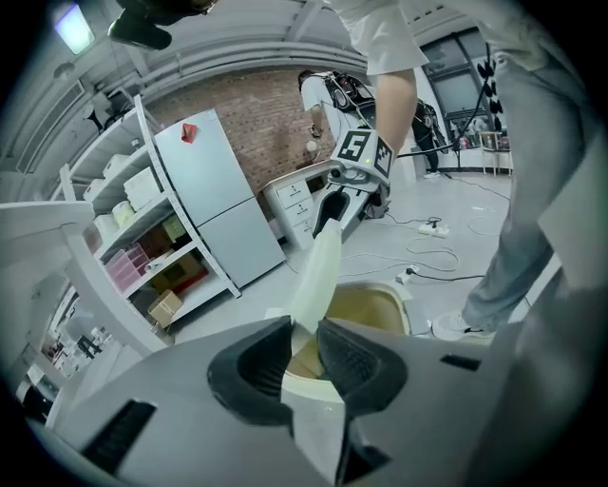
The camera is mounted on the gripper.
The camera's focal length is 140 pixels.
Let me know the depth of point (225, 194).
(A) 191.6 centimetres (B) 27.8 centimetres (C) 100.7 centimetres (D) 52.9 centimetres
(C)
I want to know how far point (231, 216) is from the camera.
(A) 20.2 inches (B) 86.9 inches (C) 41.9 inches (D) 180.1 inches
(C)
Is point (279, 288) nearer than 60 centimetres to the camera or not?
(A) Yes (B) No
(B)
